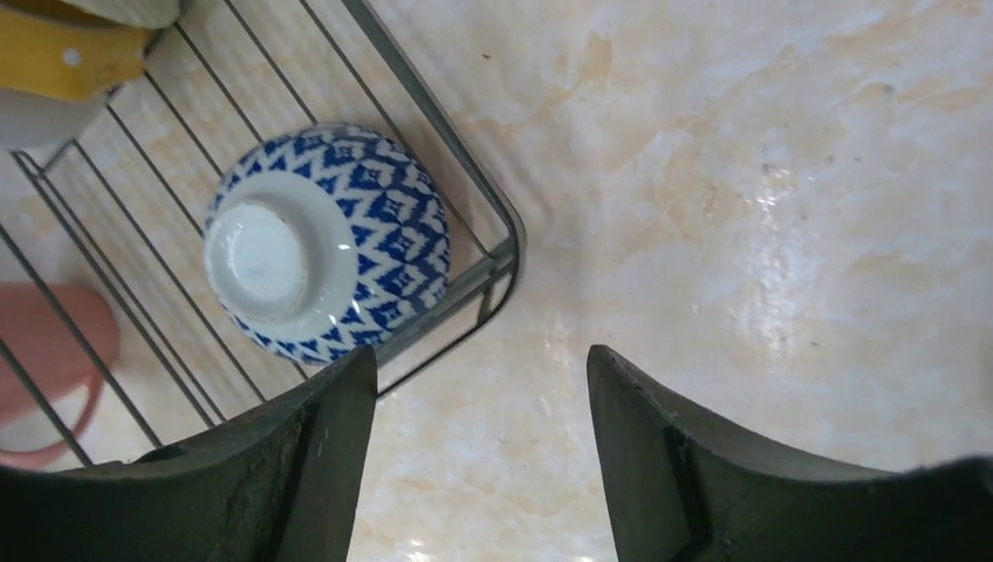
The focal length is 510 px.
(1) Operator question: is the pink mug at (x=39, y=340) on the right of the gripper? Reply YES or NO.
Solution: NO
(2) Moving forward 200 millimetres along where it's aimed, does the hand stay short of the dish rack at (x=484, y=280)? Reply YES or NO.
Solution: NO
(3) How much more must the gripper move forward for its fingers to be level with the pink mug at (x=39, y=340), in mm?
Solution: 72
